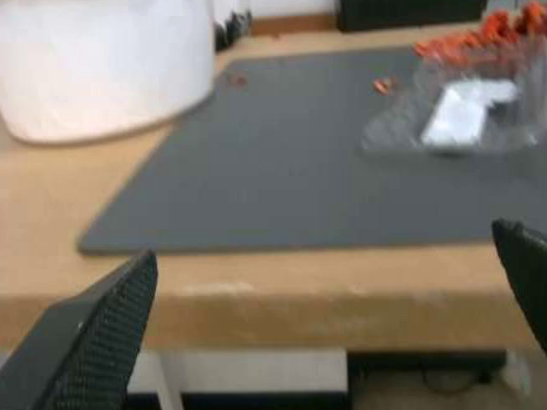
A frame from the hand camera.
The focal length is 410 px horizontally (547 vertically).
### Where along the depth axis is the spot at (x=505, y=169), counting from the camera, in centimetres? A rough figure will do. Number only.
23

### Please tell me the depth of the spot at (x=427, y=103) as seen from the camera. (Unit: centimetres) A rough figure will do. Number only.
34

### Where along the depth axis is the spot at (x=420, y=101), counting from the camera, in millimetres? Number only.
342

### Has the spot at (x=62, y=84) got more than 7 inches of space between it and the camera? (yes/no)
yes

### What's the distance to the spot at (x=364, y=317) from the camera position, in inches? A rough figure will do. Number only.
7

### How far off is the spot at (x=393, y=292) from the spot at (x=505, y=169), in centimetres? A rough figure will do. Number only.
12

